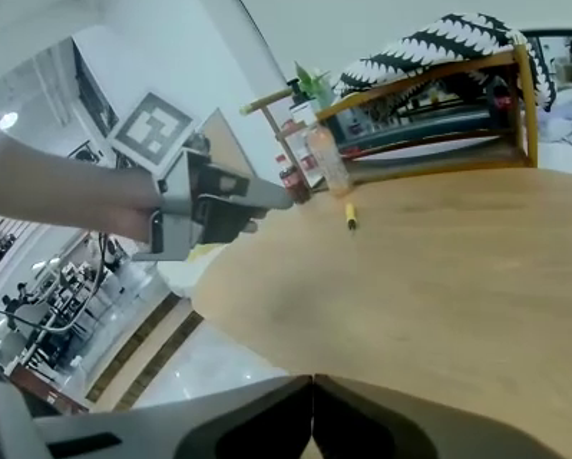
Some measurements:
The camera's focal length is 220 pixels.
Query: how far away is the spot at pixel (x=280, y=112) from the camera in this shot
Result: 111.4 cm
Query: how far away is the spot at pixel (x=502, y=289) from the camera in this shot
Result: 16.3 cm
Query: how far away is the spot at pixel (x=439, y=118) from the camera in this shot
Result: 88.1 cm
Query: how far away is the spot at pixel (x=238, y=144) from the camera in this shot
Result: 137.2 cm
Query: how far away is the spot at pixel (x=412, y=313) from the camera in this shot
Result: 20.9 cm
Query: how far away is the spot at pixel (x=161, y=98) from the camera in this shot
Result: 17.4 cm
